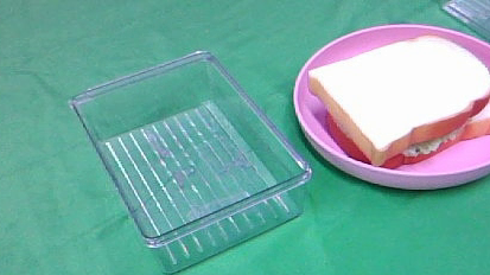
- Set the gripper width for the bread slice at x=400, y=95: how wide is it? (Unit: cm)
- around 14.0 cm
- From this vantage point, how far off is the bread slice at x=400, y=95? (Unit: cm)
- around 48.6 cm
